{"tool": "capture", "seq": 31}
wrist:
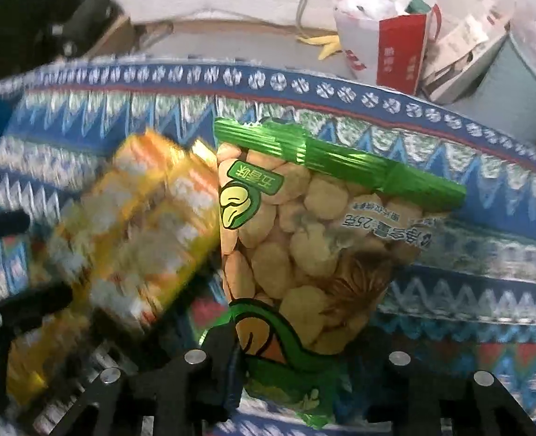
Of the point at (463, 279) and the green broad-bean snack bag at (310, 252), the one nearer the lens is the green broad-bean snack bag at (310, 252).
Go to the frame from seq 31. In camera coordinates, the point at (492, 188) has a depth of 139 mm.
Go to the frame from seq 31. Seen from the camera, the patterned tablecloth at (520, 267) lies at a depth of 134 mm.
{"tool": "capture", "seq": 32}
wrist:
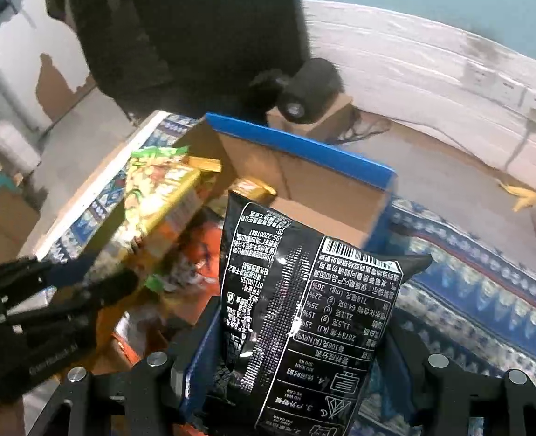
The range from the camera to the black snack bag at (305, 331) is 91 mm.
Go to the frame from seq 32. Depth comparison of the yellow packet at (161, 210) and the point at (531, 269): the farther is the point at (531, 269).
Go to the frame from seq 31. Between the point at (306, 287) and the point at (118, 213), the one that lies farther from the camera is the point at (118, 213).
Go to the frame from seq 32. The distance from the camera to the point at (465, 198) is 682 mm.
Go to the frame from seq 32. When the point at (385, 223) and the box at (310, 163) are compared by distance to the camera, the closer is the point at (385, 223).
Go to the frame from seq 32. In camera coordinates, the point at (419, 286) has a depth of 240 mm.
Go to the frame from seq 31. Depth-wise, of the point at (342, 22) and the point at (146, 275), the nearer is the point at (146, 275).
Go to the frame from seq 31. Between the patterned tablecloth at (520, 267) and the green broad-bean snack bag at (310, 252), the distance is 167 mm.
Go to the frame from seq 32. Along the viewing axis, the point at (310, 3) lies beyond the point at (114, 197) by 235 mm.
